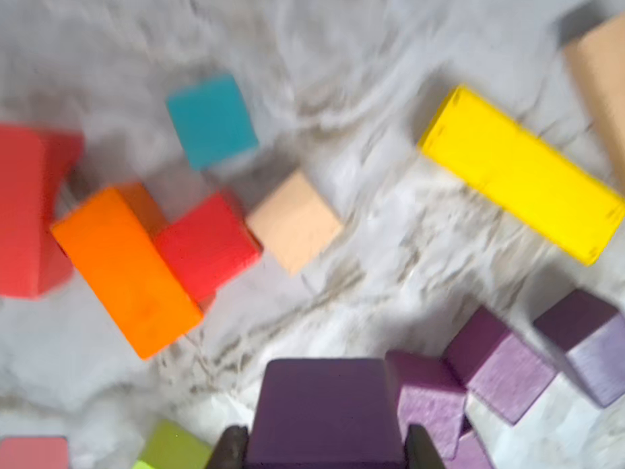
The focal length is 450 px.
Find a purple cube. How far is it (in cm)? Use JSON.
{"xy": [499, 368], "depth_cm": 17.6}
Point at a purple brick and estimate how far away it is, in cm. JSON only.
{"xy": [428, 391], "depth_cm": 17.8}
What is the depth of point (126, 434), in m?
0.199
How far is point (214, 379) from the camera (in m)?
0.199
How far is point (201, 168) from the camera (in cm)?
17.4
